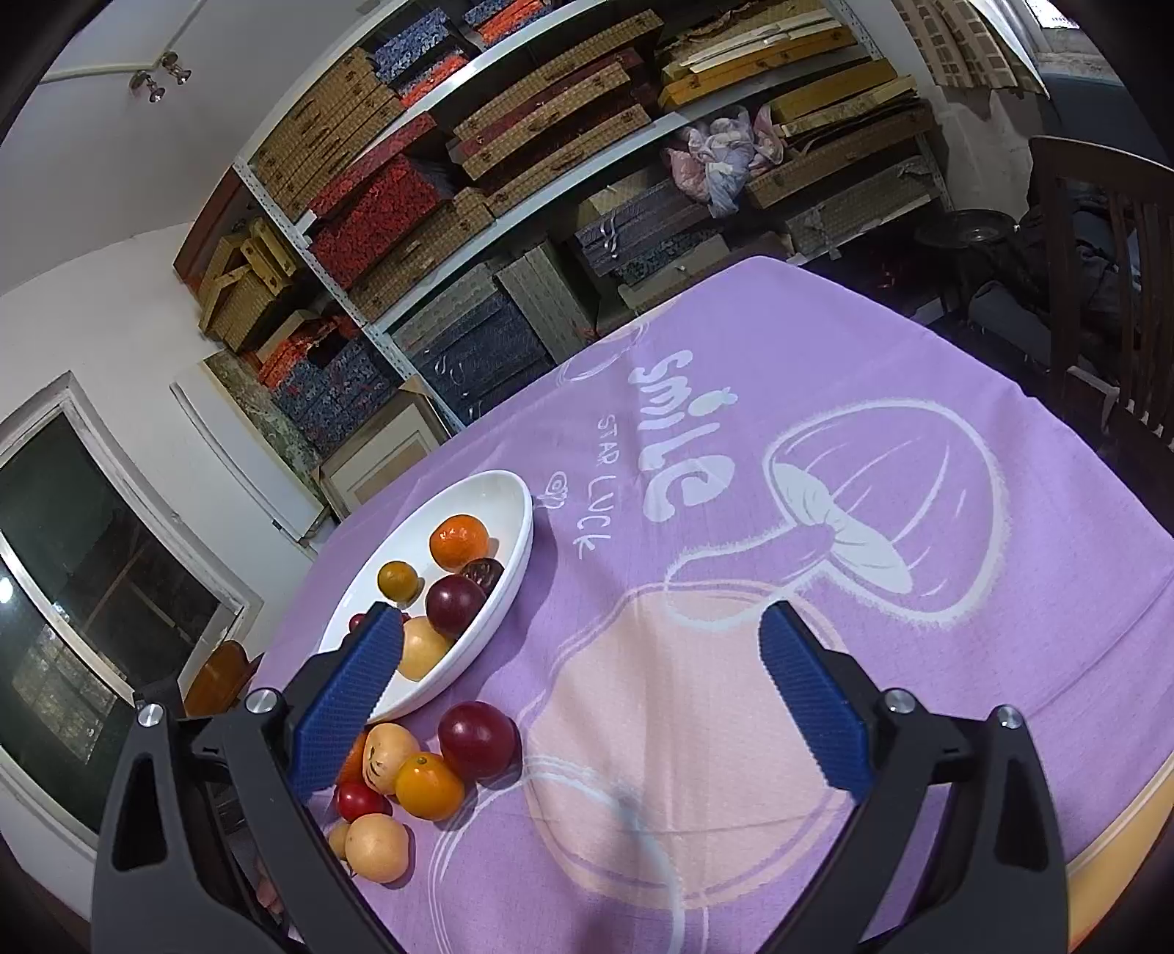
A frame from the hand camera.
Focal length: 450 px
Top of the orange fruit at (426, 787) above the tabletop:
3.5cm
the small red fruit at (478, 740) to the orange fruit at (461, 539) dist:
17.2cm
